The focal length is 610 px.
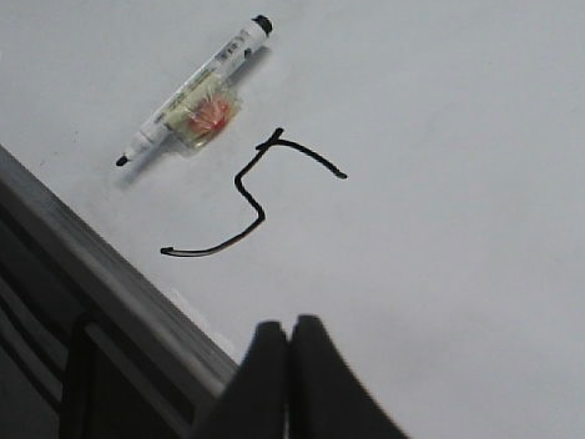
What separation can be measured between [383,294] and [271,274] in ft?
0.21

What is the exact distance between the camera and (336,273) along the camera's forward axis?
12.53 inches

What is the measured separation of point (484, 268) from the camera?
28.9cm

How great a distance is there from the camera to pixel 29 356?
0.57 m

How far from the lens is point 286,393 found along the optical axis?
0.294 ft

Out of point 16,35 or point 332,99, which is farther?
point 16,35

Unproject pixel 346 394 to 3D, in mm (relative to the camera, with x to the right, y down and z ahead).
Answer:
(7, 24, 86)

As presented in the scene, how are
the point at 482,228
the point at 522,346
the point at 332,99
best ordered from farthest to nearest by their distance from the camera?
1. the point at 332,99
2. the point at 482,228
3. the point at 522,346

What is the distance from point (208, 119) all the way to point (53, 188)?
12.3 cm

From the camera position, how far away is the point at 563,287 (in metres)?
0.27

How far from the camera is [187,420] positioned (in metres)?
0.35

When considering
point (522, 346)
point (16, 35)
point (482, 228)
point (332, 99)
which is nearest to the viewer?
point (522, 346)

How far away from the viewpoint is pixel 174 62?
0.43m

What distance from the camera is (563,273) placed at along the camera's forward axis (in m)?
0.28

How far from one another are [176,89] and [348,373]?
358mm

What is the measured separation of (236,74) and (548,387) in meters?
0.27

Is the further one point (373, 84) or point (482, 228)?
point (373, 84)

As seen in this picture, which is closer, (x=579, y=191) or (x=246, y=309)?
(x=579, y=191)

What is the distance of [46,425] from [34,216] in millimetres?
264

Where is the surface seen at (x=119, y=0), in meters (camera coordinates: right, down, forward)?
(-0.139, -0.176, 0.489)

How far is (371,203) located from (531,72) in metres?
0.11

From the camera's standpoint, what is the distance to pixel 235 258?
0.34 meters

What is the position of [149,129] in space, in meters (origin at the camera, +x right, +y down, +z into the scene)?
(-0.093, -0.058, 0.393)
